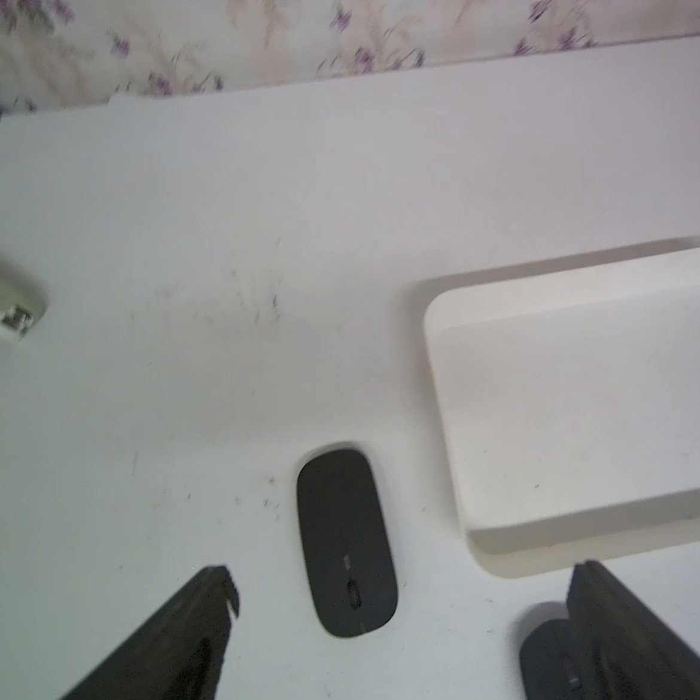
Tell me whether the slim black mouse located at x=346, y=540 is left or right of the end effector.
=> left
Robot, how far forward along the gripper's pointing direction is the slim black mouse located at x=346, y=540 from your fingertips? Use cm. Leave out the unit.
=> 13.4
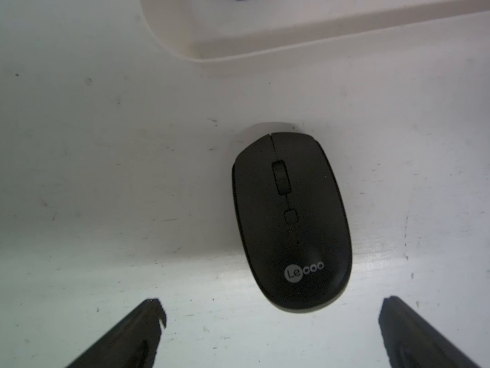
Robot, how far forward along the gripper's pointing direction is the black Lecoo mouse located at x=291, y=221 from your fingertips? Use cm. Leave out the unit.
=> 3.9
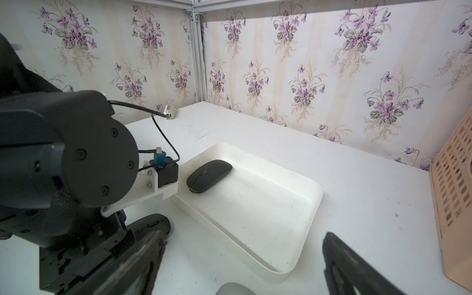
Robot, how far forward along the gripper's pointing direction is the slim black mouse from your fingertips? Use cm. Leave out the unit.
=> 23.7
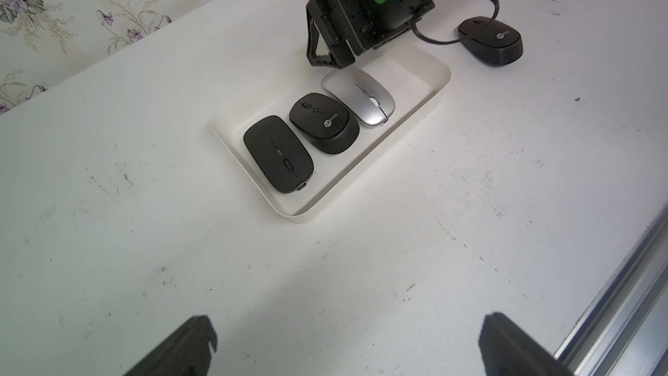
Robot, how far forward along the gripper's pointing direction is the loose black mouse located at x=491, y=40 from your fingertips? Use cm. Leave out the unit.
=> 36.0
